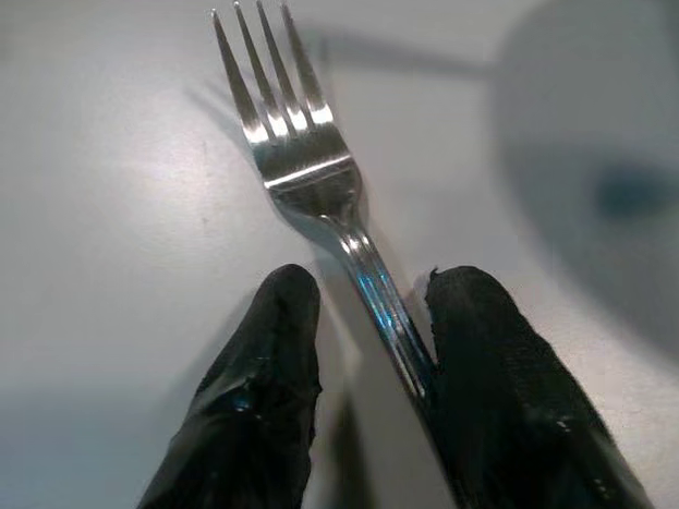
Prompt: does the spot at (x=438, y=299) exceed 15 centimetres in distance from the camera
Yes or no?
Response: no

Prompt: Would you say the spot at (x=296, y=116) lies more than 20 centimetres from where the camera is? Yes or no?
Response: no

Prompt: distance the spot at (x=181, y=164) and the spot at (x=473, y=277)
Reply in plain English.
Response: Estimated: 8.0 centimetres.

